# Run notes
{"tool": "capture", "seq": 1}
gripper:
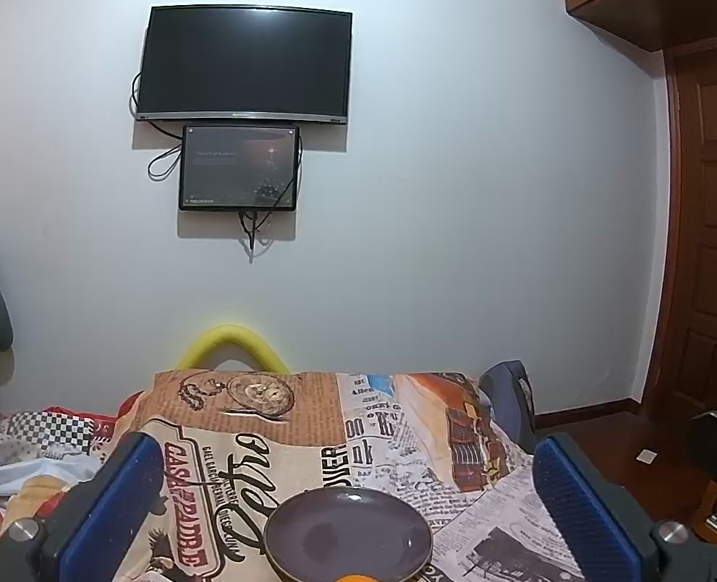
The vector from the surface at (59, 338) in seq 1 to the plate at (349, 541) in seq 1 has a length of 144 cm.
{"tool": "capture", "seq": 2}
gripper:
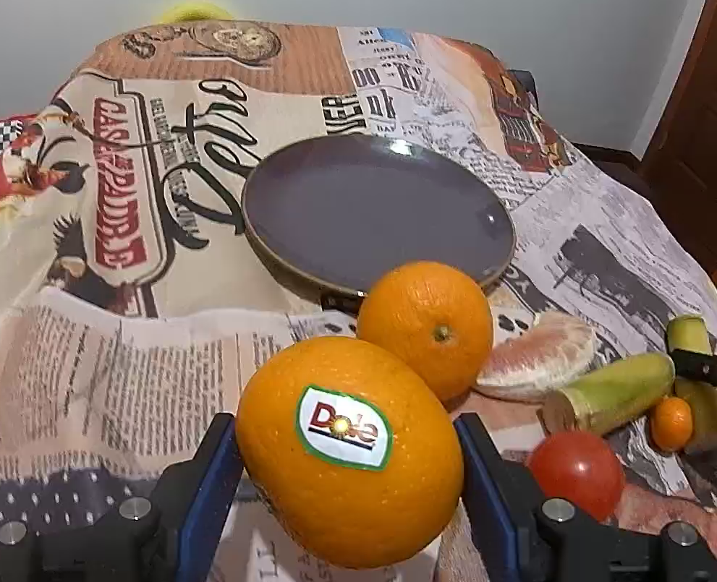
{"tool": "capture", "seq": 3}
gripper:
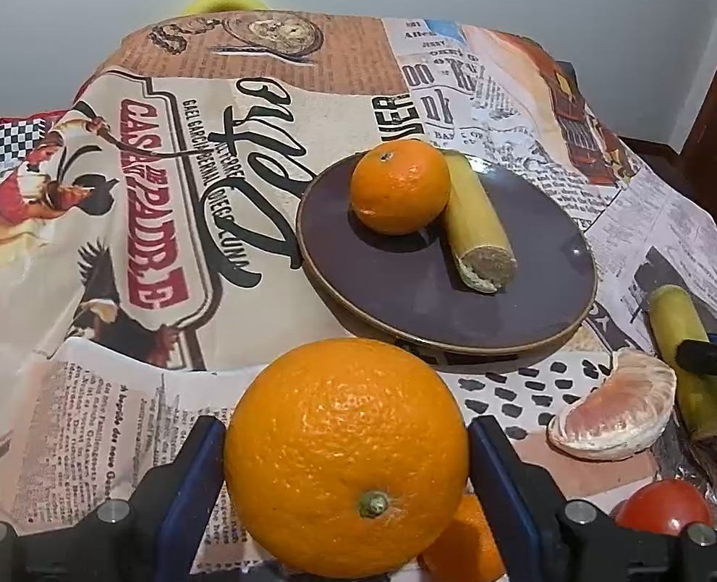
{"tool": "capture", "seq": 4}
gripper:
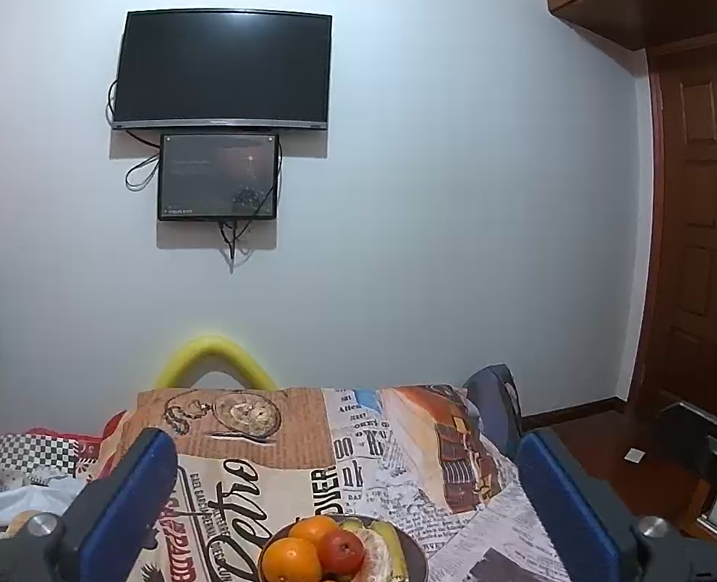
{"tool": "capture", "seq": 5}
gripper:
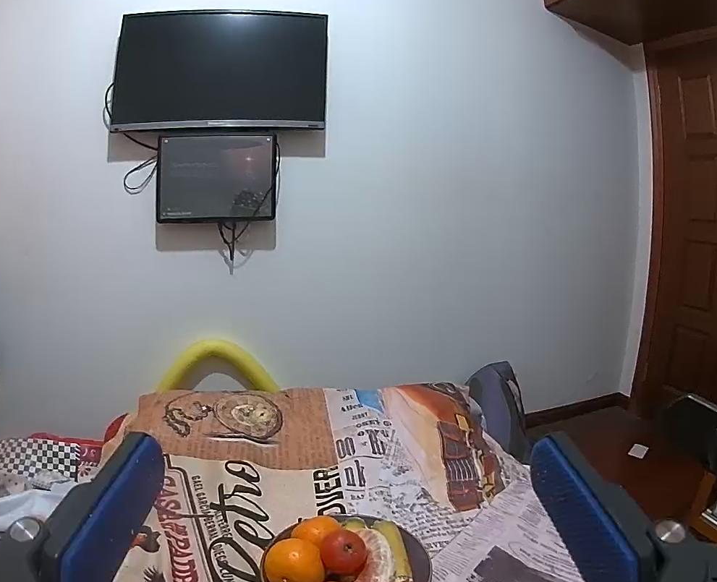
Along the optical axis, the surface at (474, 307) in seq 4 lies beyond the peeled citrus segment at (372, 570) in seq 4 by 141 cm.
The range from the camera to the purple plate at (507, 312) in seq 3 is 25 cm.
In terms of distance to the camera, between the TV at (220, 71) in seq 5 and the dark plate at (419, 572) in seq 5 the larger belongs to the TV.
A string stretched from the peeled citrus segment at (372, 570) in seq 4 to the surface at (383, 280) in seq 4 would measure 131 cm.
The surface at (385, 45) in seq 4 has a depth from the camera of 152 cm.
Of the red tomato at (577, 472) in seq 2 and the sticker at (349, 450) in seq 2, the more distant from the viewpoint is the red tomato.
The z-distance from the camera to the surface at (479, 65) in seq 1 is 162 cm.
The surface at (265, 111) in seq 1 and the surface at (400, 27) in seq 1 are 65 cm apart.
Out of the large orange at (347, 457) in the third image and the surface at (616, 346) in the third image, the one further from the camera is the surface at (616, 346) in the third image.
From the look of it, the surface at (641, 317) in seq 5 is 205 cm from the camera.
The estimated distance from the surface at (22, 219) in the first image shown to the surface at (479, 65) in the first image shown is 188 cm.
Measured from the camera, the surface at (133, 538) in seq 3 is 6 cm away.
